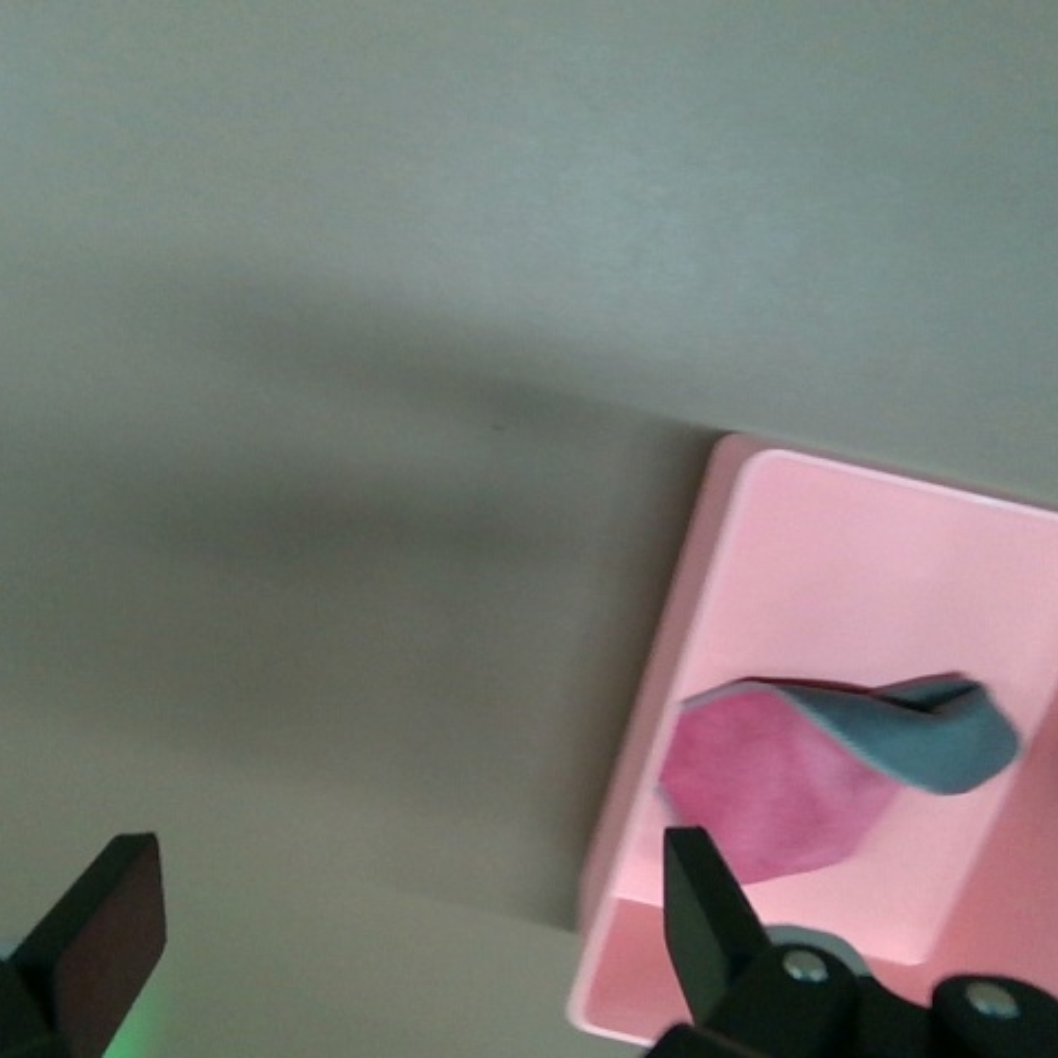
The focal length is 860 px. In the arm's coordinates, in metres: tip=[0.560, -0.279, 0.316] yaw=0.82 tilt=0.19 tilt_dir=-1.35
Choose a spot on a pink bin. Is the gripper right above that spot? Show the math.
Pink bin: pixel (827, 571)
Spot straight below the gripper: (509, 484)
Gap right in the picture: about 0.175 m
Gap up in the picture: about -0.049 m
Picture right, in the arm's axes = (cos(yaw), sin(yaw)) = (cos(0.82), sin(0.82)) = (0.682, 0.731)
Picture up, in the arm's axes = (-sin(yaw), cos(yaw)) = (-0.731, 0.682)
Move = gap right * picture right + gap up * picture up = 0.175 * (0.682, 0.731) + (-0.049) * (-0.731, 0.682) = (0.155, 0.095) m
New position = tip + move = (0.560, -0.279) + (0.155, 0.095) = (0.715, -0.184) m
Distance to move = sqrt(0.155^2 + 0.095^2) = 0.182 m
Lined up (within 0.02 m)? 0.182 >= 0.02, so no
